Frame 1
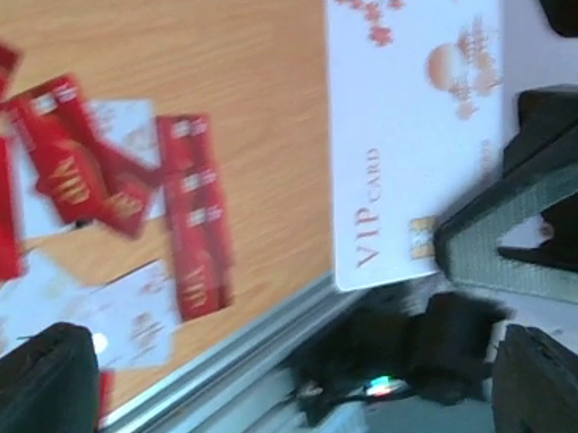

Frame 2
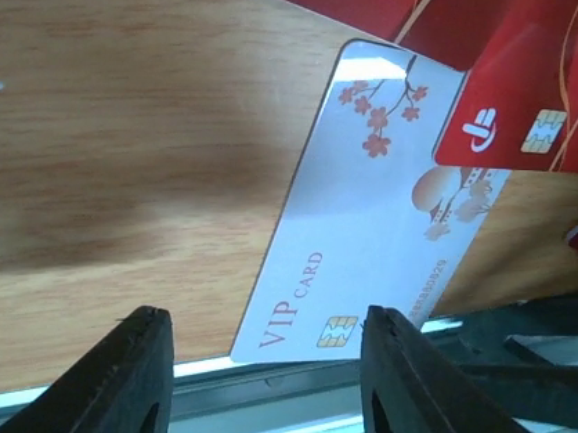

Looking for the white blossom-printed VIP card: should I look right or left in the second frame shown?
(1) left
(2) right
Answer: (2)
